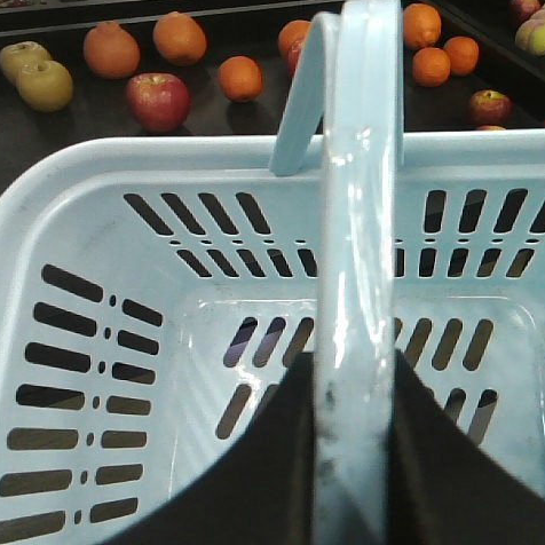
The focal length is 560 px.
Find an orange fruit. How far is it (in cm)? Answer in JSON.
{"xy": [179, 36], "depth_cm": 100.5}
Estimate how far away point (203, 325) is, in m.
0.34
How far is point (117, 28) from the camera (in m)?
0.98
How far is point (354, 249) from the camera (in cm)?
9.4
